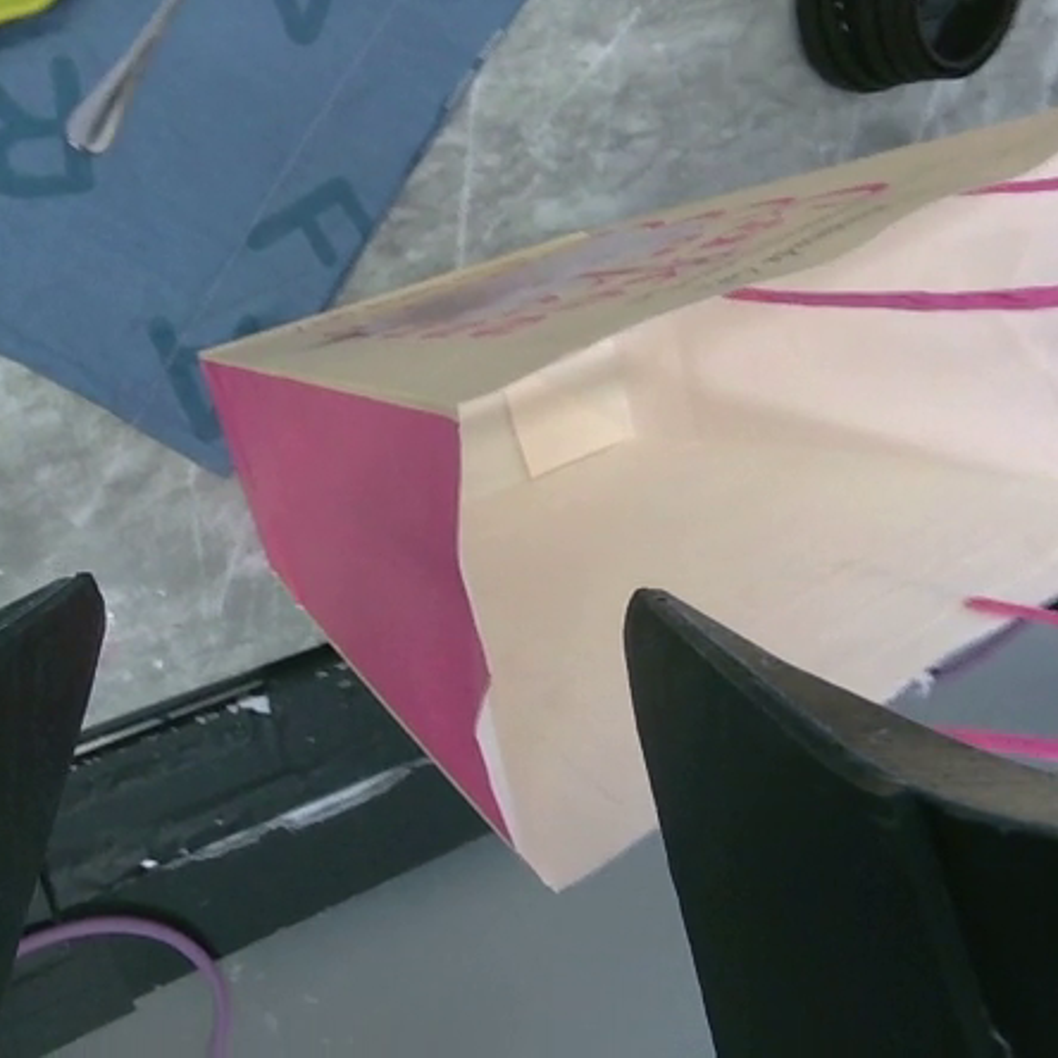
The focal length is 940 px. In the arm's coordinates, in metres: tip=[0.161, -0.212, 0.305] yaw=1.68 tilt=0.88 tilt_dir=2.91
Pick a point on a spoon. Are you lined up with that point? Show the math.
Spoon: pixel (96, 117)
Spot straight below the gripper: (143, 486)
Error right in the picture: about -0.020 m
Error up in the picture: about 0.159 m
Picture right, in the arm's axes = (cos(yaw), sin(yaw)) = (cos(1.68), sin(1.68)) = (-0.109, 0.994)
Picture up, in the arm's axes = (-sin(yaw), cos(yaw)) = (-0.994, -0.109)
Move = error right * picture right + error up * picture up = -0.020 * (-0.109, 0.994) + 0.159 * (-0.994, -0.109) = (-0.156, -0.037) m
New position = tip + move = (0.161, -0.212) + (-0.156, -0.037) = (0.005, -0.249) m
Length of the move = sqrt((-0.156)^2 + (-0.037)^2) = 0.160 m
Lined up (within 0.02 m)? 0.160 >= 0.02, so no
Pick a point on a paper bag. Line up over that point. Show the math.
Paper bag: pixel (837, 403)
Spot straight below the gripper: (143, 486)
Error right in the picture: about 0.231 m
Error up in the picture: about 0.040 m
Picture right, in the arm's axes = (cos(yaw), sin(yaw)) = (cos(1.68), sin(1.68)) = (-0.109, 0.994)
Picture up, in the arm's axes = (-sin(yaw), cos(yaw)) = (-0.994, -0.109)
Move = error right * picture right + error up * picture up = 0.231 * (-0.109, 0.994) + 0.040 * (-0.994, -0.109) = (-0.065, 0.225) m
New position = tip + move = (0.161, -0.212) + (-0.065, 0.225) = (0.096, 0.013) m
Length of the move = sqrt((-0.065)^2 + 0.225^2) = 0.234 m
Lined up already (within 0.02 m)? 0.234 >= 0.02, so no
